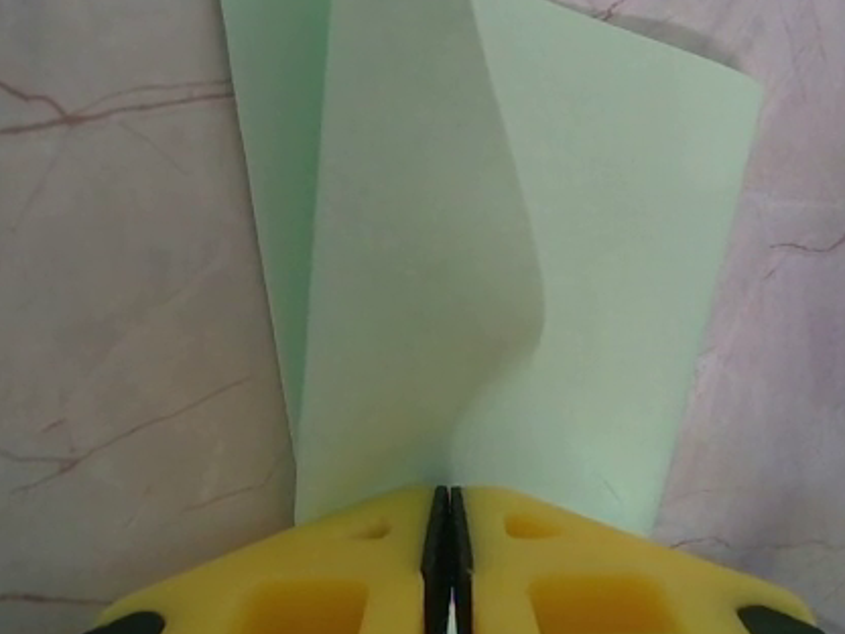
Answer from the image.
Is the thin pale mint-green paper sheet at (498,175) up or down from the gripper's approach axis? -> up
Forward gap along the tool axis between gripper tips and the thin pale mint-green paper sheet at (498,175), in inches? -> 0.4 inches
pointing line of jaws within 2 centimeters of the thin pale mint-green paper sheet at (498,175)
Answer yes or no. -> no
